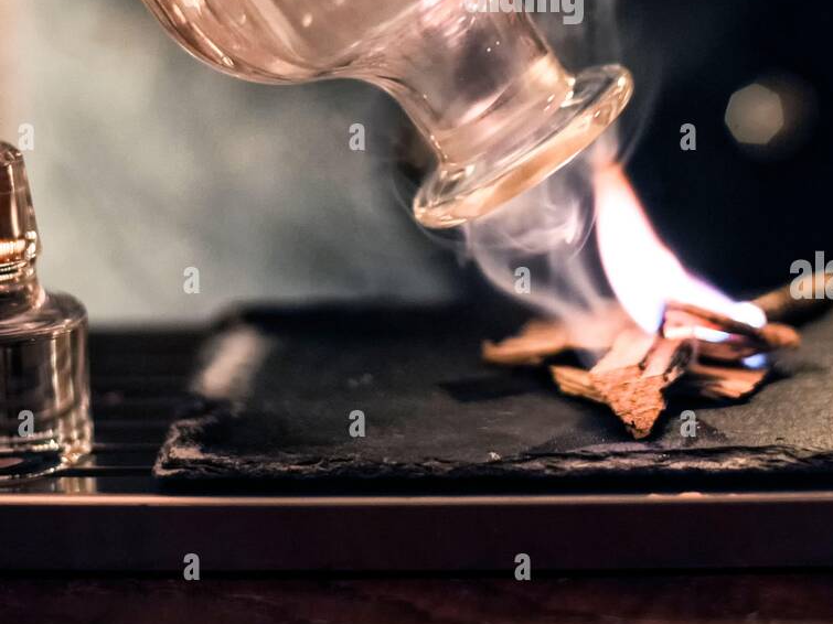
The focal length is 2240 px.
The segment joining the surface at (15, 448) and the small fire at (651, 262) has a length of 11.4 cm.
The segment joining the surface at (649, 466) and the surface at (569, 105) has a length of 5.6 cm.
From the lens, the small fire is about 39.6 cm away.
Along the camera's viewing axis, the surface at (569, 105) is 32.5 cm out.
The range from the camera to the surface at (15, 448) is 35.0 cm.
